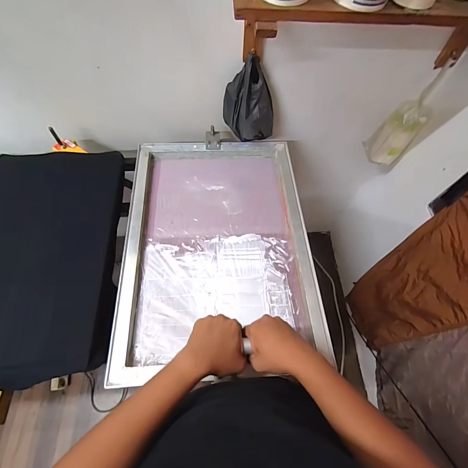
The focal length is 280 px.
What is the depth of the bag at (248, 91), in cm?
81.4
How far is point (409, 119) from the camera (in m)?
0.874
